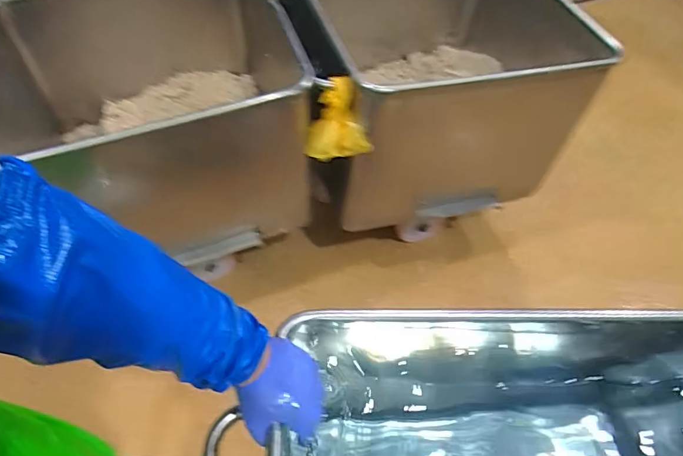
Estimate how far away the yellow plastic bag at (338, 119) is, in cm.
104.6
